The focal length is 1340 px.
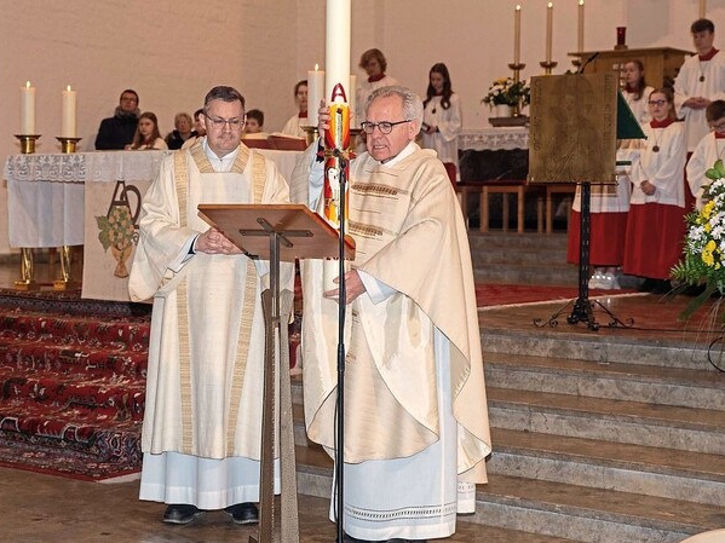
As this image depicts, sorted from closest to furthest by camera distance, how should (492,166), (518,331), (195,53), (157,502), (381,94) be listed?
(381,94) < (157,502) < (518,331) < (492,166) < (195,53)

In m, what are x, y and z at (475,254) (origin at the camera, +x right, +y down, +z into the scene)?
(0.96, -0.15, 11.47)

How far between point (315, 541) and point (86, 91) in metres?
9.82

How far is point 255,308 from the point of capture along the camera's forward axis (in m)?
5.70

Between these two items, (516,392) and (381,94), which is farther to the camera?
(516,392)

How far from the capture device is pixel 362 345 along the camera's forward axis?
5.13 metres

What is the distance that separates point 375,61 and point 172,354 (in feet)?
24.5

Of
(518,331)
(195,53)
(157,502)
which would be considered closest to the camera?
(157,502)

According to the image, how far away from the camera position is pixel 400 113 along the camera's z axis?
4.95 meters

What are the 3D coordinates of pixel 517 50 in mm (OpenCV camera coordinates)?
(1590, -2273, 13730)

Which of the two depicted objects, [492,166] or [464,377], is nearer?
[464,377]

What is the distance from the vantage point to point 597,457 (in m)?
5.68

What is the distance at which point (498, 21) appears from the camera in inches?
608

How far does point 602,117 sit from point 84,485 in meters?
3.40

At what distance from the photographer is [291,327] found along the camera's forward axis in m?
7.61

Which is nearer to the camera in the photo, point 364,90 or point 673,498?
point 673,498

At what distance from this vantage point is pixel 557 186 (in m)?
13.2

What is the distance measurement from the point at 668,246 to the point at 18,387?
4813 millimetres

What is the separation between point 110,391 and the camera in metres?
7.26

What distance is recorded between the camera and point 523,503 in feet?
18.1

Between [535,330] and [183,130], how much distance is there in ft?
22.7

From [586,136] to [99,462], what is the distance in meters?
3.16

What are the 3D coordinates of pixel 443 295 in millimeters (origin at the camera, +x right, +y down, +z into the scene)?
(303, 90, 4990)
